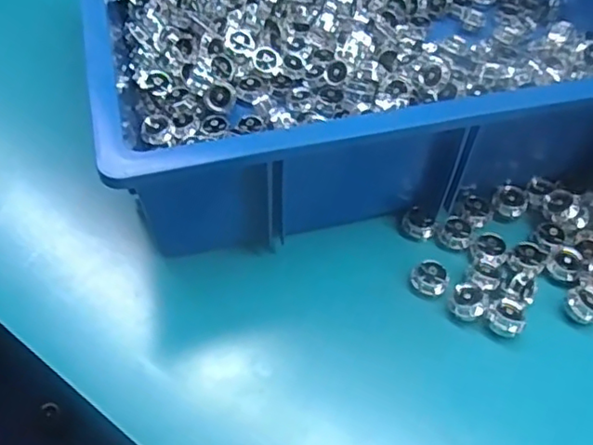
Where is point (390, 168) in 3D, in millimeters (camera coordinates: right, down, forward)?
(63, -36, 414)

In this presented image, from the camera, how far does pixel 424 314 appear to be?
1.352 feet

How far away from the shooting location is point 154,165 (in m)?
0.34

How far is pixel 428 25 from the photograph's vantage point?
58.9 centimetres

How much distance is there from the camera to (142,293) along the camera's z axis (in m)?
0.42

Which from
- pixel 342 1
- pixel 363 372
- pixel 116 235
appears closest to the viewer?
pixel 363 372

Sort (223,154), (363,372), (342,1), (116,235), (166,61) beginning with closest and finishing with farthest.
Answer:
(223,154)
(363,372)
(116,235)
(166,61)
(342,1)

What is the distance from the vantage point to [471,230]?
0.45 metres

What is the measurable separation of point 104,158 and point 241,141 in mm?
76

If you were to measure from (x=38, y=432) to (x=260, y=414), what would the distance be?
1.049 ft

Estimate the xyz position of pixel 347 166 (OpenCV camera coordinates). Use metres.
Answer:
(0.032, -0.035, 0.393)

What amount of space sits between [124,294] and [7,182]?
0.15 metres

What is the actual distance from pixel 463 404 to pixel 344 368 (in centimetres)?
7.5

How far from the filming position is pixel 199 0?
22.01 inches

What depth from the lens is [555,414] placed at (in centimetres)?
38.0

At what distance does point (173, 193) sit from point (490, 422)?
0.817ft

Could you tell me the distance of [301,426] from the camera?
36.5 cm

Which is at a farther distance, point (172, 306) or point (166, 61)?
point (166, 61)

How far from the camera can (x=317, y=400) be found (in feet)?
1.23

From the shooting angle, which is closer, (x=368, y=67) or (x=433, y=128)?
(x=433, y=128)

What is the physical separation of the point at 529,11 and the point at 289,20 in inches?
9.56

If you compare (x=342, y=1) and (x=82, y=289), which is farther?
(x=342, y=1)

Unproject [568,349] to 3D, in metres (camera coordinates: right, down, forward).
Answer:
(0.175, 0.082, 0.403)
